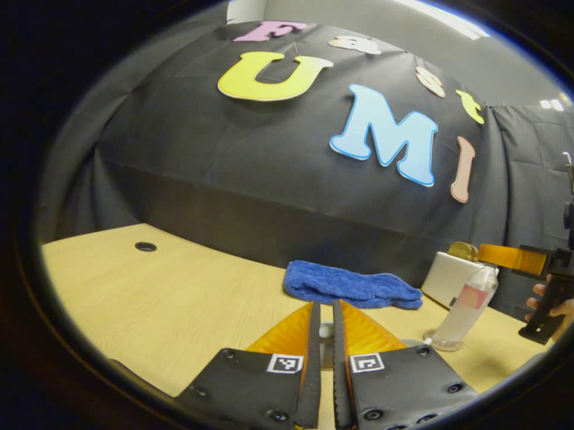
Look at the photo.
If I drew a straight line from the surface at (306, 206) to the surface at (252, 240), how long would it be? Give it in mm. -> 188 millimeters.
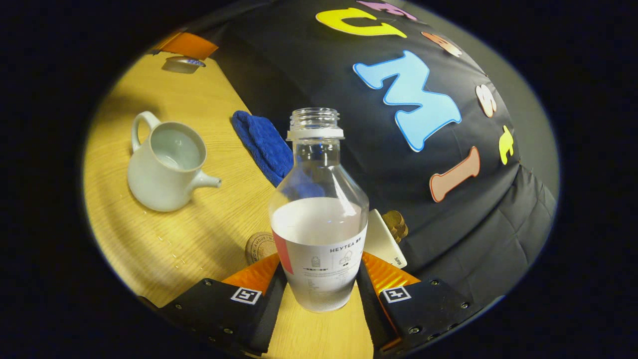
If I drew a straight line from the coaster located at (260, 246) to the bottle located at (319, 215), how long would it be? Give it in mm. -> 153 millimeters.
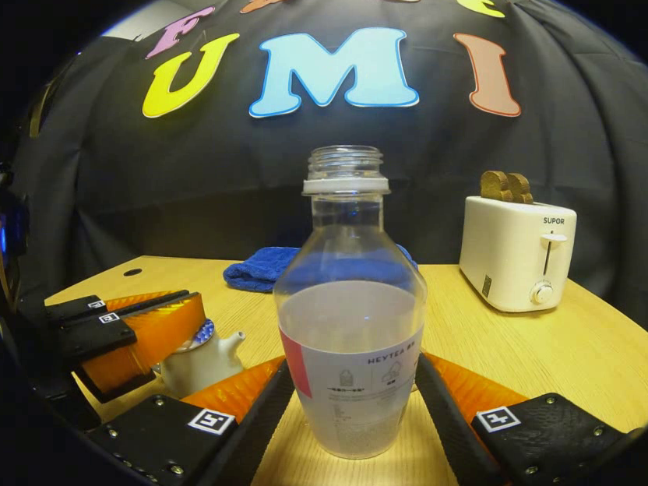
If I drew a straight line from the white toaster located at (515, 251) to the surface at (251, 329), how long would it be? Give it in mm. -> 320 millimeters.
